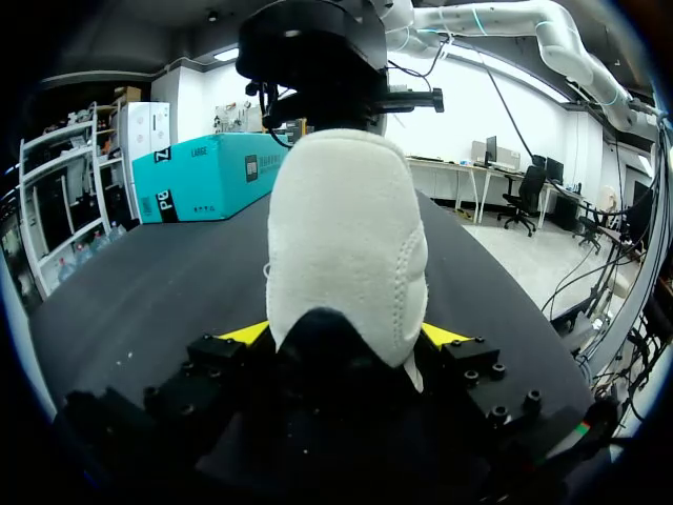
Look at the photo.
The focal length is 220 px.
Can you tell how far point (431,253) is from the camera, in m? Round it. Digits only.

0.25

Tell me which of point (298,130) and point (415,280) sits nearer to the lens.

point (415,280)

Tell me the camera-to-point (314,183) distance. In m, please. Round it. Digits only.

0.07

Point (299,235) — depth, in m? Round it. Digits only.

0.07

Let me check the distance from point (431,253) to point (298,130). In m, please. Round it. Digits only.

2.83

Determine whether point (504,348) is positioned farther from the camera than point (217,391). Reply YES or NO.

YES.

